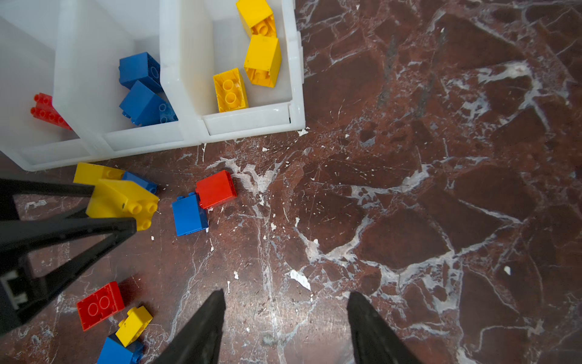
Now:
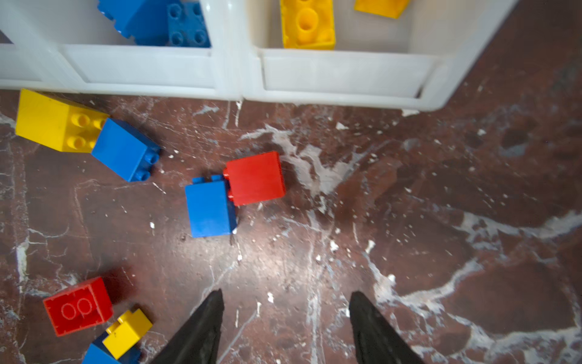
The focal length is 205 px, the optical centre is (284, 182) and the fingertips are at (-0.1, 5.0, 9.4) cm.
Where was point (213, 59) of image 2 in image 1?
[180, 125]
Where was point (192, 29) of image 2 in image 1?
[172, 113]
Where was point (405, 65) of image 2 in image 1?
[275, 109]
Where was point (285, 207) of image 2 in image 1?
[238, 207]
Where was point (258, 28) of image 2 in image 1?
[201, 107]
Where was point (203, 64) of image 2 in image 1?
[175, 128]
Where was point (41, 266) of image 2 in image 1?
[74, 286]
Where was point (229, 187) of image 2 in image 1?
[199, 199]
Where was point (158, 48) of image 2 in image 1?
[152, 126]
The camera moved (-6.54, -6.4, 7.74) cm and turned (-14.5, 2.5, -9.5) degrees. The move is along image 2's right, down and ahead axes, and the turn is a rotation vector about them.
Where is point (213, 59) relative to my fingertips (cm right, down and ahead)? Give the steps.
Same point in image 1: (180, 125)
Lens distortion: small
Without the rotation = (180, 125) rotated by (14.5, -2.5, 9.5) degrees = (172, 41)
Shift in x = 172 - 213 = -41 px
Pixels from centre = 172 - 284 = -112 px
Depth = (focal length * move right - pixels from centre * move ahead) / shift = (205 * (-6.54) - (-112) * 7.74) / (-41) = (-1340.7 - (-866.88)) / (-41) = -473.82 / (-41) = 11.6 cm
Right of the camera ~ -4.0 cm
Down from the camera ~ -6.5 cm
From the fingertips = (right, down, depth) - fingertips = (-4.0, -6.5, 11.6) - (-0.1, 5.0, 9.4) = (-3.9, -11.5, 2.2) cm
Between the fingers? no
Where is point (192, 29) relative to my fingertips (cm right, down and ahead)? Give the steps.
Same point in image 1: (172, 113)
Lens distortion: small
Without the rotation = (172, 113) rotated by (14.5, -2.5, 9.5) degrees = (162, 23)
Shift in x = 162 - 192 = -30 px
Pixels from centre = 162 - 284 = -122 px
Depth = (focal length * move right - pixels from centre * move ahead) / shift = (205 * (-6.54) - (-122) * 7.74) / (-30) = (-1340.7 - (-944.28)) / (-30) = -396.42 / (-30) = 13.2 cm
Right of the camera ~ -5.9 cm
Down from the camera ~ -9.3 cm
From the fingertips = (right, down, depth) - fingertips = (-5.9, -9.3, 13.2) - (-0.1, 5.0, 9.4) = (-5.8, -14.3, 3.8) cm
Between the fingers? no
